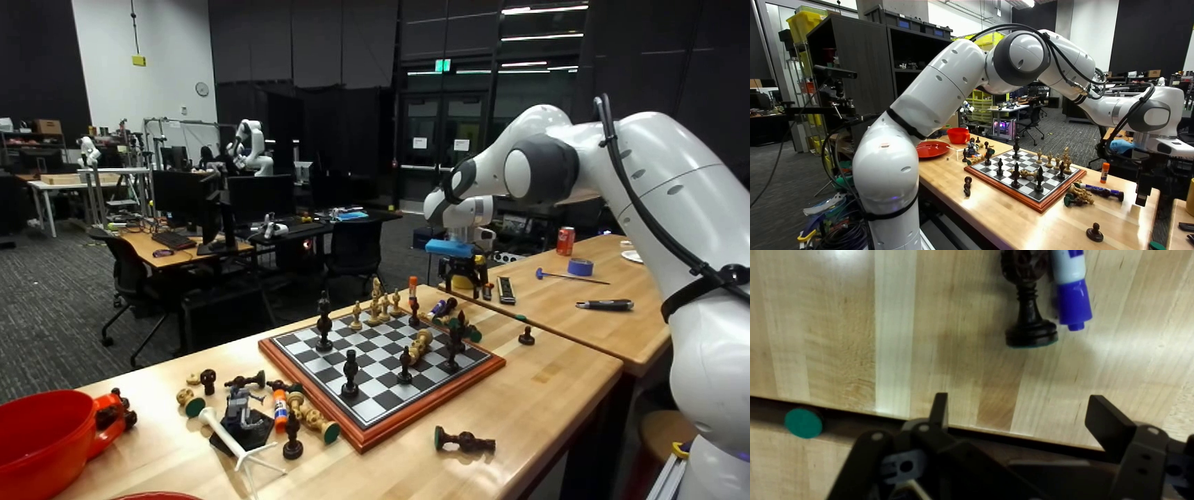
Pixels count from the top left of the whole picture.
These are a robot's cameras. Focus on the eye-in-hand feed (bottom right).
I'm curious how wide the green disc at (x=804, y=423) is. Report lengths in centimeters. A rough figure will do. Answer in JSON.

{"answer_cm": 3}

